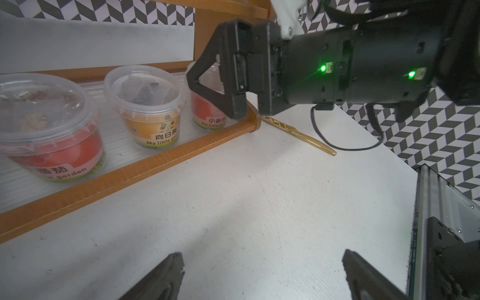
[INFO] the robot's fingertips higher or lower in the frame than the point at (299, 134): lower
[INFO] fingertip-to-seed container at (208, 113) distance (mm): 200
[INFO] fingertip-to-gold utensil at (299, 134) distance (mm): 294
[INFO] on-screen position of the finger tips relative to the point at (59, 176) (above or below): below
